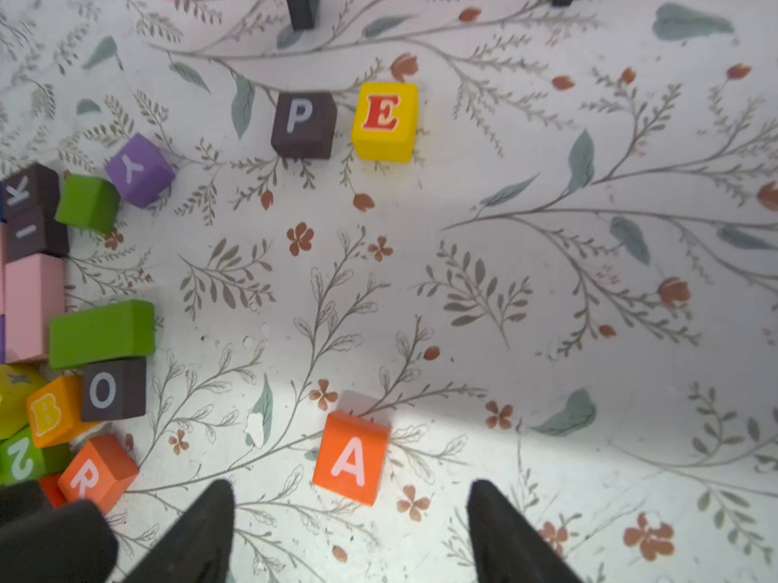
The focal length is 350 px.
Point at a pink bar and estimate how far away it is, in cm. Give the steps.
Location: (32, 275)
Opposite edges: (34, 254), (35, 360)
Size in the image = √((35 − 34)² + (360 − 254)²) = 106 px
Real size ≈ 6.2 cm
Depth = focal length × real size ÷ size in the image = 350 × 6.2 ÷ 106 = 20.5 cm
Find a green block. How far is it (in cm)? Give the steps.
Location: (105, 333)
Opposite edges: (49, 341), (154, 326)
Size in the image = √((154 − 49)² + (341 − 326)²) = 106 px
Real size ≈ 6.3 cm
Depth = focal length × real size ÷ size in the image = 350 × 6.3 ÷ 106 = 20.8 cm
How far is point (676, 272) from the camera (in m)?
0.15
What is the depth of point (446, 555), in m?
0.16
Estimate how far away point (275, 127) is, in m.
0.19
